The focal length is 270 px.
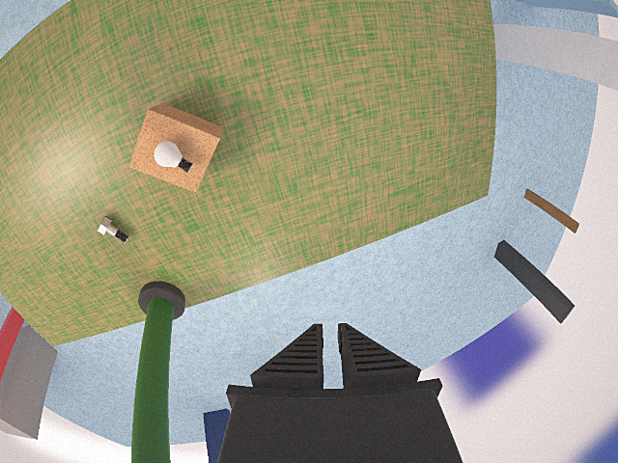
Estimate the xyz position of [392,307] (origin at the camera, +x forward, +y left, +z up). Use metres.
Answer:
(2.377, -0.784, -0.712)

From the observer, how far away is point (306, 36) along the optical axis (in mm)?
280

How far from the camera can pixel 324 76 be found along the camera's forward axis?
1.041 ft

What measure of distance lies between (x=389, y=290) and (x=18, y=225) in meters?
2.34

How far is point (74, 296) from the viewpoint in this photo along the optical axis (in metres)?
0.38

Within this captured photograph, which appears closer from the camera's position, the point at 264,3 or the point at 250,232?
the point at 264,3

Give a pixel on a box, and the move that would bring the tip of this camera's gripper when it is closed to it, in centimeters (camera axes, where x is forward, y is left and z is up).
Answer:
[185, 137], offset (10.0, 14.3, 15.9)

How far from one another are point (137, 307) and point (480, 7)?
0.85 m

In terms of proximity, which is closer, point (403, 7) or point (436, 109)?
point (403, 7)

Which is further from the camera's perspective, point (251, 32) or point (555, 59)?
point (555, 59)

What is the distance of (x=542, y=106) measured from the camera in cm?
159.9

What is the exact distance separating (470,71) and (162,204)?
1.818 ft

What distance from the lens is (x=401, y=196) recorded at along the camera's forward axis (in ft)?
1.52

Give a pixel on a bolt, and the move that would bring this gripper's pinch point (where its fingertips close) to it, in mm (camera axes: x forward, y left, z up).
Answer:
[111, 230], offset (170, 304, 61)

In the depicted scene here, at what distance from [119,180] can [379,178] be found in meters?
0.40

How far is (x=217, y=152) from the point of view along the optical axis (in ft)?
1.10

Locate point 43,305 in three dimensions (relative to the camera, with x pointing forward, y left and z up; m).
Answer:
(0.359, 0.567, -0.158)

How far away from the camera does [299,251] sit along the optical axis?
0.47m

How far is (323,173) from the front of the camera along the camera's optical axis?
0.40 metres

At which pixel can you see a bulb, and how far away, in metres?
[171,156], 0.237 metres
